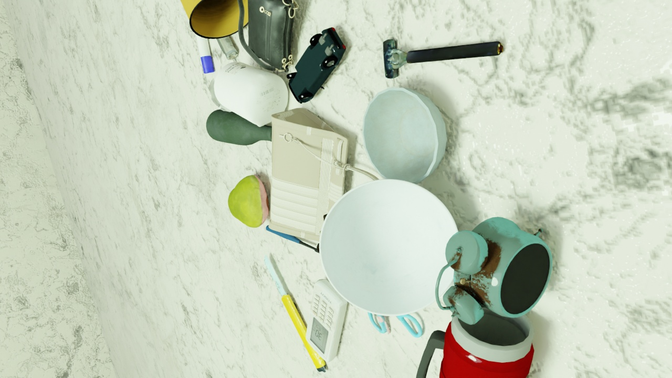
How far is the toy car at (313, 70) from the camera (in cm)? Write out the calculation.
Edge pixels: (335, 29), (296, 99)
True span across the view ≈ 10.2 cm
Apparent span = sqrt((335 - 296)^2 + (99 - 29)^2) = 80 px
Focal length ≈ 480 px
Depth = focal length * true span / apparent span = 480 * 10.2 / 80 = 61.2 cm
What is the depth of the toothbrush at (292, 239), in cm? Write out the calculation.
Edge pixels: (265, 229), (318, 248)
True span across the view ≈ 9.1 cm
Apparent span = sqrt((318 - 265)^2 + (248 - 229)^2) = 56 px
Depth = focal length * true span / apparent span = 480 * 9.1 / 56 = 78.0 cm
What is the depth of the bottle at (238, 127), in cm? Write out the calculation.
Edge pixels: (206, 122), (271, 136)
True span across the view ≈ 10.7 cm
Apparent span = sqrt((271 - 206)^2 + (136 - 122)^2) = 66 px
Depth = focal length * true span / apparent span = 480 * 10.7 / 66 = 77.8 cm
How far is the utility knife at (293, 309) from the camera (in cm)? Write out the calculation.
Edge pixels: (265, 256), (324, 372)
True span across the view ≈ 22.5 cm
Apparent span = sqrt((324 - 265)^2 + (372 - 256)^2) = 130 px
Depth = focal length * true span / apparent span = 480 * 22.5 / 130 = 83.1 cm
